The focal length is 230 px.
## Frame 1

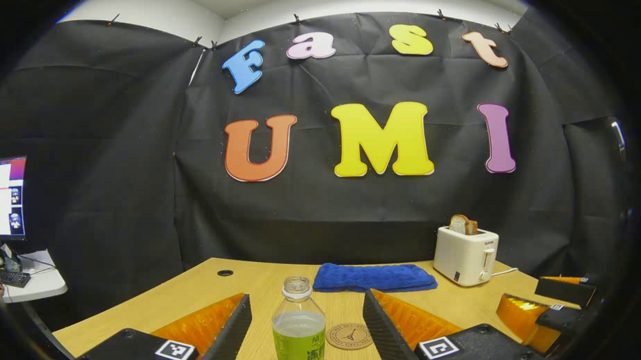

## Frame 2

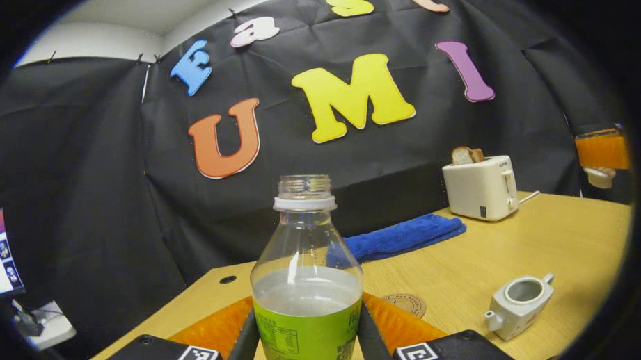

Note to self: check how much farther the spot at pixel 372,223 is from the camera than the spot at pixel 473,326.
481 mm

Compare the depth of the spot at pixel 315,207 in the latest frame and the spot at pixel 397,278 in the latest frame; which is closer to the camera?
the spot at pixel 315,207 in the latest frame

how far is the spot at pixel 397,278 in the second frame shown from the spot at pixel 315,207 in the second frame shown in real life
303 mm

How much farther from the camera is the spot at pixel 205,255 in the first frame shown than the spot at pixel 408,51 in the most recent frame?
166 mm

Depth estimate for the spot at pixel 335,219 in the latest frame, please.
627 mm

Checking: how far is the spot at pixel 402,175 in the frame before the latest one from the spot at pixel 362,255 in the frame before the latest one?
318 mm

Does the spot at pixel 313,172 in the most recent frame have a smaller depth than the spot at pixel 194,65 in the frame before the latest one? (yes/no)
yes

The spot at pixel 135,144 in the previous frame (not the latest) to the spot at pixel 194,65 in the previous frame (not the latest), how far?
606 mm

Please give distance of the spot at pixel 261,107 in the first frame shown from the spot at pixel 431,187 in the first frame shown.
696 mm

